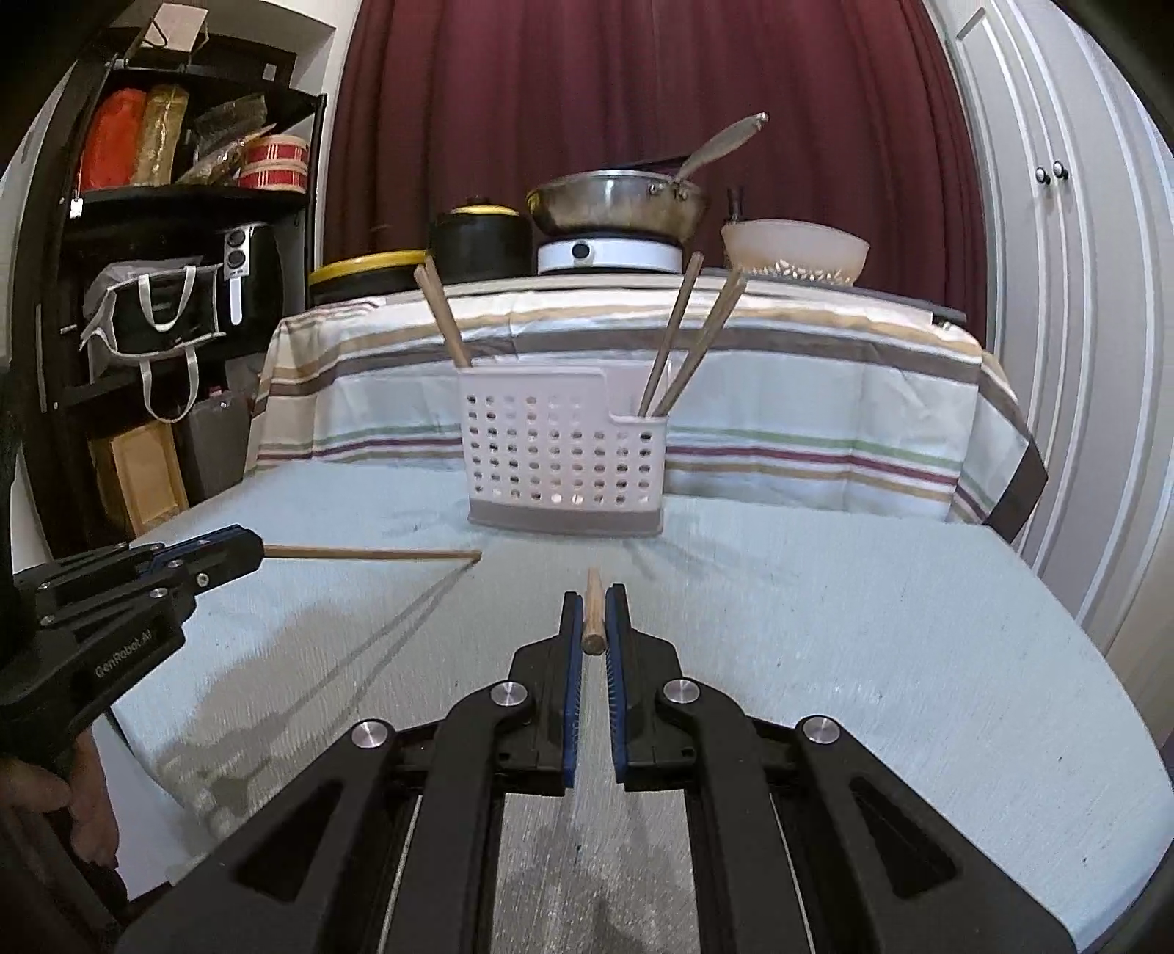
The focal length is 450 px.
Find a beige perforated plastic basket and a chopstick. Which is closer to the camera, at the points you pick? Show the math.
Beige perforated plastic basket: at (560, 455), depth ~ 37.5 cm
Chopstick: at (430, 282), depth ~ 33.8 cm
Compare the depths: 33.8 < 37.5
Closer: chopstick
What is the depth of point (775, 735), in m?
0.069
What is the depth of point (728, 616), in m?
0.283
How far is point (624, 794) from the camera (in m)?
0.166
